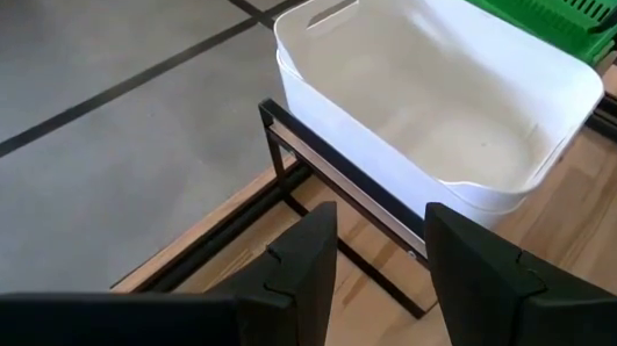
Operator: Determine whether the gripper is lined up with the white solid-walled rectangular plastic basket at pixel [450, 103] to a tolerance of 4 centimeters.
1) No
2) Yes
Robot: 1
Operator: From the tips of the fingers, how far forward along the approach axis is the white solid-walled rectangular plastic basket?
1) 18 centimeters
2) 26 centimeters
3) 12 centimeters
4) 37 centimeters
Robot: 2
